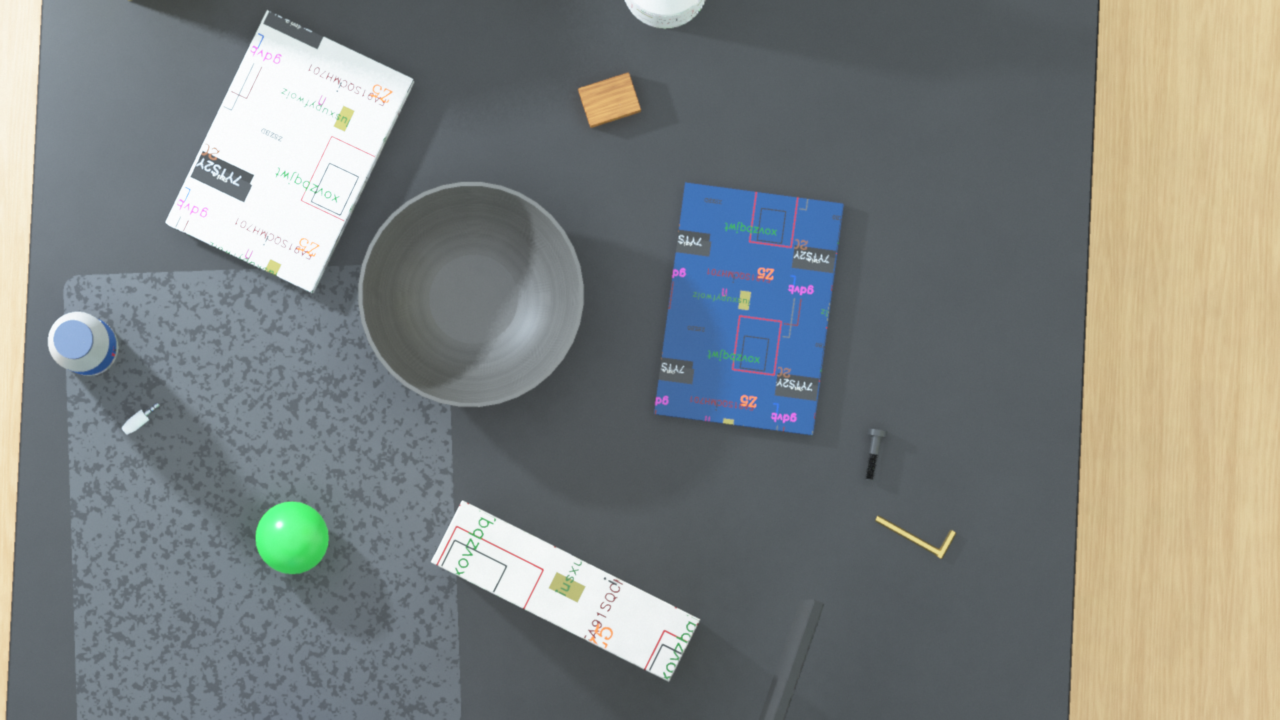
Input: Are the camera and the book near column 290, row 151 less than 30 feet apart?
Output: yes
Input: Checking: how far is the surface at column 493, row 307 from my camera right now? Answer in a sentence.
Output: In this image, the depth of the surface at column 493, row 307 is roughly 15.1 feet.
Input: What's the range from the camera to the block near column 609, row 100? Answer in a sentence.
Output: The depth at the block near column 609, row 100 is 15.1 feet.
Input: Let me check the distance from the surface at column 183, row 383 to the book near column 290, row 151. Answer in a sentence.
Output: The surface at column 183, row 383 and the book near column 290, row 151 are 0.7 feet apart.
Input: distance from camera to the bowl near column 470, row 294? Answer in a sentence.
Output: The bowl near column 470, row 294 sits 15.1 feet from the camera.
